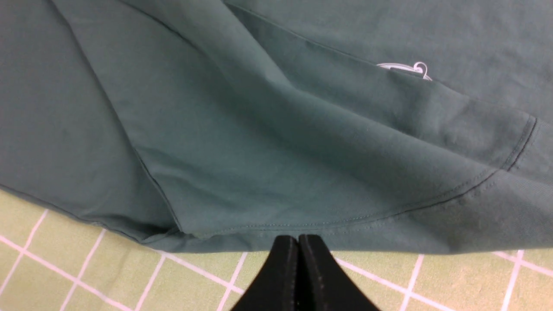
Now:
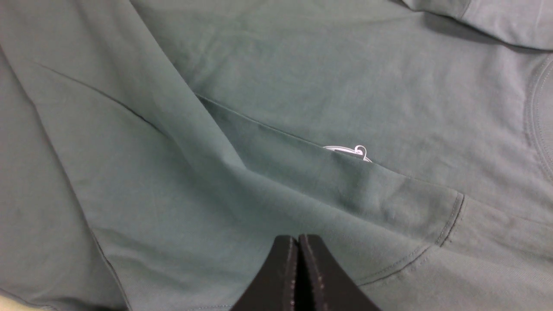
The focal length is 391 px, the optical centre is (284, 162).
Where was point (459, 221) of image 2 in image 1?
[528, 146]
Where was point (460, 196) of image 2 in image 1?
[532, 119]
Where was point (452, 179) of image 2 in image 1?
[524, 99]
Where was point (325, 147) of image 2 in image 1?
[379, 64]
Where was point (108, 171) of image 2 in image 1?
[149, 91]
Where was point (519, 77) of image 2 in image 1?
out of view
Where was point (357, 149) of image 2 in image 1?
[416, 67]
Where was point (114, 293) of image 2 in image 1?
[161, 211]
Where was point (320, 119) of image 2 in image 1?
[375, 33]
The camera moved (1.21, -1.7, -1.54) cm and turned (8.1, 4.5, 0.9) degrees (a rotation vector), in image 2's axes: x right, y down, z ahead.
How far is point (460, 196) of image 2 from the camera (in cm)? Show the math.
Same point in image 1: (532, 119)
Lens distortion: small
With the camera's turn undone = (532, 119) rotated by (-8.1, -4.5, -0.9) degrees = (489, 172)
Parallax in x = 489 - 460 = 29 px
Pixels from centre = 489 - 284 = 205 px
Depth = (focal length × move right - pixels from centre × move ahead) / parallax = (391 × 1.21 - 205 × (-1.54)) / 29 = (473.11 - (-315.7)) / 29 = 788.81 / 29 = 27.2 cm
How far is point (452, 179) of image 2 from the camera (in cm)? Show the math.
Same point in image 1: (524, 99)
Lens distortion: small
With the camera's turn undone = (524, 99) rotated by (-8.1, -4.5, -0.9) degrees = (480, 153)
Parallax in x = 480 - 452 = 28 px
Pixels from centre = 480 - 284 = 196 px
Depth = (focal length × move right - pixels from centre × move ahead) / parallax = (391 × 1.21 - 196 × (-1.54)) / 28 = (473.11 - (-301.84)) / 28 = 774.95 / 28 = 27.7 cm
